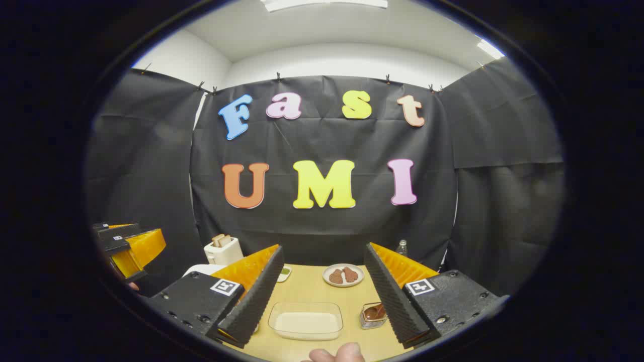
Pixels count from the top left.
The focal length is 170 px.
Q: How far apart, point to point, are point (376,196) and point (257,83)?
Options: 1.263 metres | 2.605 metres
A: 1.263 metres
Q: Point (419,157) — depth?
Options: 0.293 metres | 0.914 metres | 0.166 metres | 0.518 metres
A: 0.914 metres
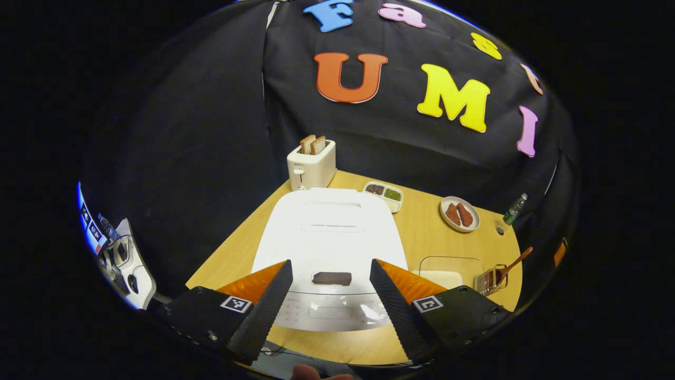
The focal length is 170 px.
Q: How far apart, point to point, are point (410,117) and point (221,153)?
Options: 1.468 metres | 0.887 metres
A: 0.887 metres
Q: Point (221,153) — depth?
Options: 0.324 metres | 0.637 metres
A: 0.637 metres
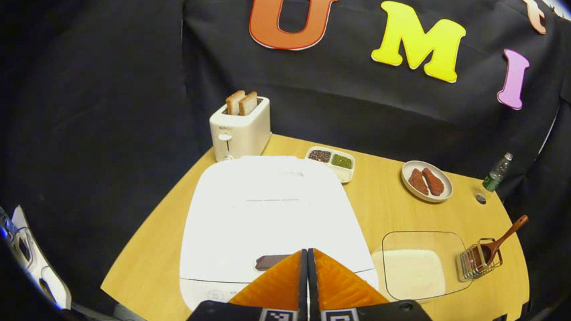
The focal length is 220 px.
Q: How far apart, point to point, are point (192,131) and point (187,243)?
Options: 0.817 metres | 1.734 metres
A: 0.817 metres
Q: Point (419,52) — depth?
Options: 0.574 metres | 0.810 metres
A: 0.574 metres
